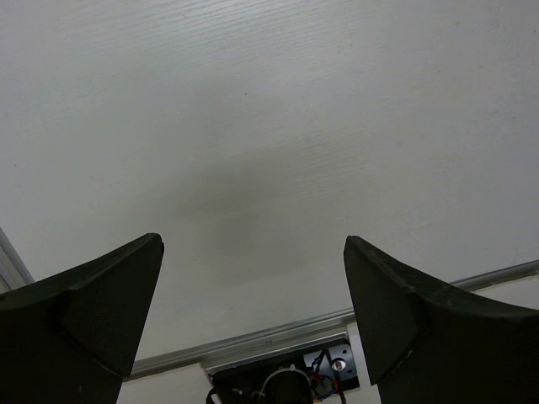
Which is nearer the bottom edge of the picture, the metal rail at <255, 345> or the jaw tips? the metal rail at <255, 345>
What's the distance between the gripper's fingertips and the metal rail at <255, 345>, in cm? 35.0
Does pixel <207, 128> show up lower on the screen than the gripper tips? no
